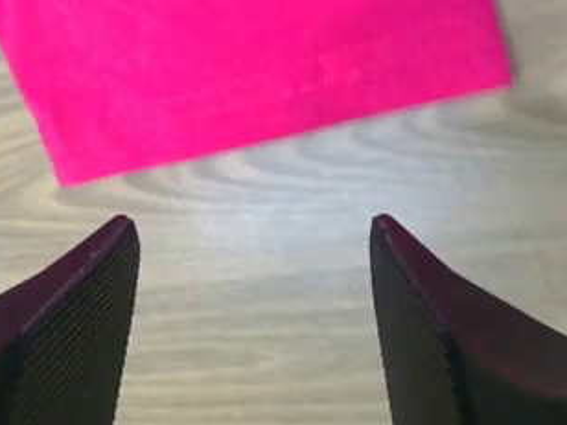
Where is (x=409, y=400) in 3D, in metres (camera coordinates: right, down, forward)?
(0.019, 0.028, 0.112)

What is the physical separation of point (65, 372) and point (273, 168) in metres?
0.146

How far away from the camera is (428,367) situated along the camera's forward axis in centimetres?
9.6

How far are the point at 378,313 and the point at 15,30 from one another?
18.8 centimetres

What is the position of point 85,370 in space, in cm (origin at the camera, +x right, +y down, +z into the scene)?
(-3.0, 2.4, 11.3)

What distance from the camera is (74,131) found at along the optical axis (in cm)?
26.8

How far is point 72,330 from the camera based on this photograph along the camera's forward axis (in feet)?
0.348

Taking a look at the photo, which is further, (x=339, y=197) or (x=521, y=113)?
(x=339, y=197)

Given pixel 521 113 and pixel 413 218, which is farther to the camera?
pixel 413 218

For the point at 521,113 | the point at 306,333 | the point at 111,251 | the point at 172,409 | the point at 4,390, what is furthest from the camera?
the point at 172,409

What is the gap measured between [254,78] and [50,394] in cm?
15.2

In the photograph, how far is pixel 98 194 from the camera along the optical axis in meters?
0.275

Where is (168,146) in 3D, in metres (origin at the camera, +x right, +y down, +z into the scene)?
(-0.041, -0.024, 0.255)

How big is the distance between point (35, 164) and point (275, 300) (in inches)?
4.28

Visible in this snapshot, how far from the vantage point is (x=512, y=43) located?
198 millimetres

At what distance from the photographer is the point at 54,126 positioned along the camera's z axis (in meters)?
0.271

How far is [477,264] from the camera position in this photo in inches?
8.88

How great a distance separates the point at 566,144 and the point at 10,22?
0.198 metres

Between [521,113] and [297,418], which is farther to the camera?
[297,418]

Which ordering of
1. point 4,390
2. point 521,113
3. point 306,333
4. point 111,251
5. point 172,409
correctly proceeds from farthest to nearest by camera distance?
point 172,409, point 306,333, point 521,113, point 111,251, point 4,390

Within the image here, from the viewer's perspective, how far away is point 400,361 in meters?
0.119

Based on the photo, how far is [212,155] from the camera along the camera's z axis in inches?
9.81

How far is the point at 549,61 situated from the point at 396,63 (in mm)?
43
